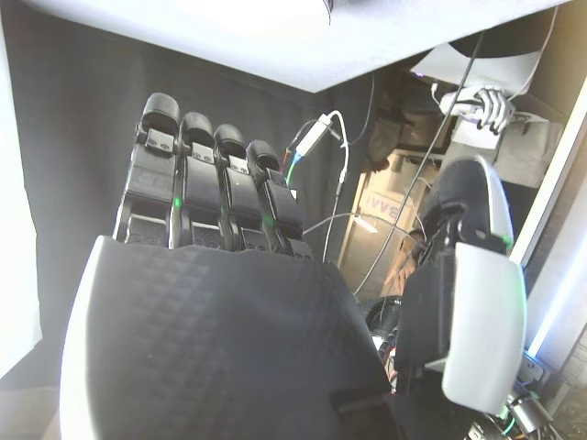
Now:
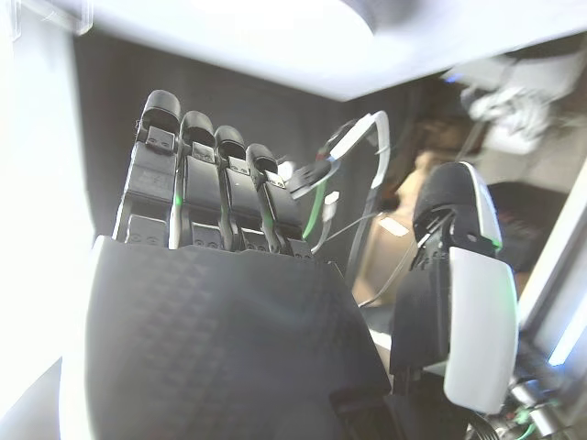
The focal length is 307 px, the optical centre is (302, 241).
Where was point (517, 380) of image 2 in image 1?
hidden
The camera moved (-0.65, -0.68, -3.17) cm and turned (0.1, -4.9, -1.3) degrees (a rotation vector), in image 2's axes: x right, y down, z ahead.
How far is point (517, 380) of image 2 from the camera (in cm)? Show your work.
Same point in image 1: hidden, so can't triangulate
Depth by eye ≈ 36.0 cm
